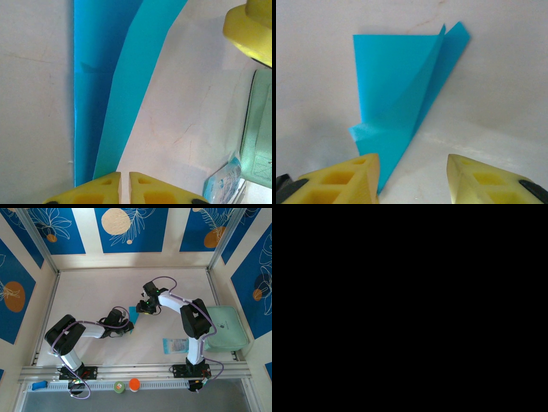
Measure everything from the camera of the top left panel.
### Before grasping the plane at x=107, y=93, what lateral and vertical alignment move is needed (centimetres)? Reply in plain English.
Translate 0.8 cm left and 4.2 cm up.

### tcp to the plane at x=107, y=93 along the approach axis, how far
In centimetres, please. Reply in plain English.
Estimated 1.4 cm.

